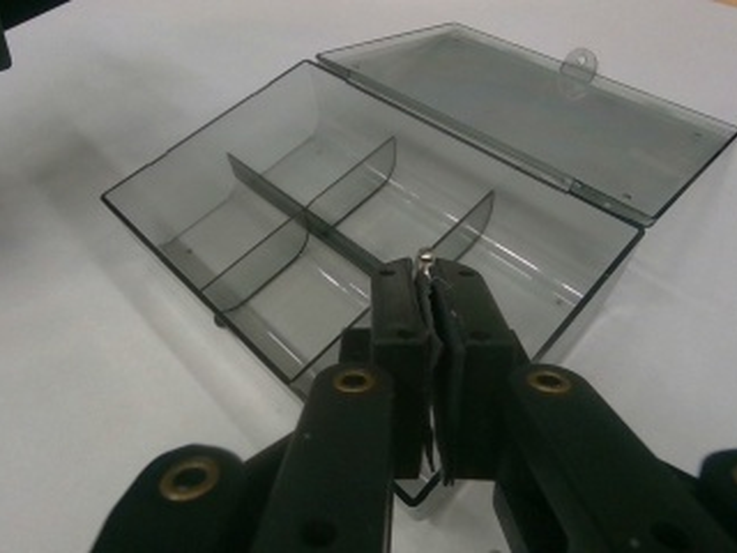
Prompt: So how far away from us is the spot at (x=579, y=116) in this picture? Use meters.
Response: Around 0.269 m.

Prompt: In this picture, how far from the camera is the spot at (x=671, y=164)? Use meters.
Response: About 0.242 m.

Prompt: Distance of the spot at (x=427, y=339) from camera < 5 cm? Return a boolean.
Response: False

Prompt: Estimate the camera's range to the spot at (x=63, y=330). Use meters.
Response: Roughly 0.234 m from the viewpoint.

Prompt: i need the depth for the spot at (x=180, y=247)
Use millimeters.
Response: Estimated at 252 mm.

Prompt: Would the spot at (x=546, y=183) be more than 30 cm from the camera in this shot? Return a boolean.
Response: False

